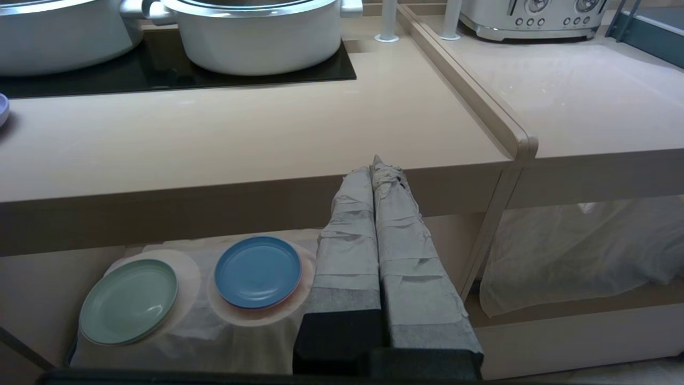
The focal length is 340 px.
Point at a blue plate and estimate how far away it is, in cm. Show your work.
Position in the image: (257, 273)
Endpoints: (215, 272), (301, 272)
Apparent size = 301 − 215 = 86 px
Real size ≈ 19.1 cm
Depth = focal length × real size ÷ apparent size = 340 × 19.1 ÷ 86 = 75.5 cm
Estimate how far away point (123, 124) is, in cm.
49.7
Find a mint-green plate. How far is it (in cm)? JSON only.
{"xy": [131, 297], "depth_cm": 72.9}
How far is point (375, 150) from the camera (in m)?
0.45
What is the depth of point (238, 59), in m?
0.58
